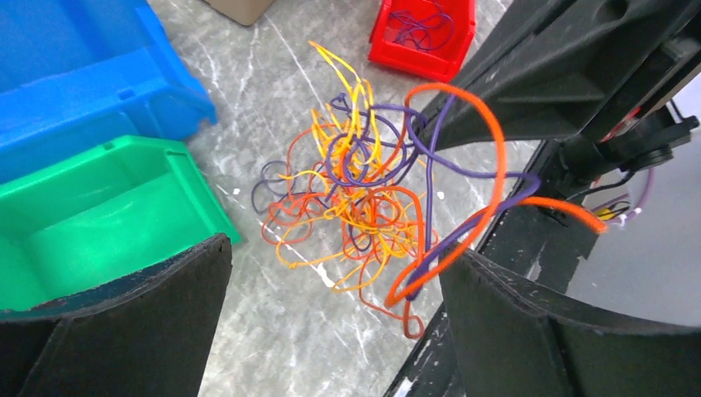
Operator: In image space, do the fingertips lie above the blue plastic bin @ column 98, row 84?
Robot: No
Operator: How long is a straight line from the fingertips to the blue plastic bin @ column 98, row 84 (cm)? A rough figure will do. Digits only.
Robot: 39
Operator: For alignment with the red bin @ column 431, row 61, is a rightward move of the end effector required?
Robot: Yes
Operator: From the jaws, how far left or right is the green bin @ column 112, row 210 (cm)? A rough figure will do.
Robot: left 23
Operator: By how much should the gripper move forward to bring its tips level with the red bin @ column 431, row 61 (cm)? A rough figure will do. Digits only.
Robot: 35
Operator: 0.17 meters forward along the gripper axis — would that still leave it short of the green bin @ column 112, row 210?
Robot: No
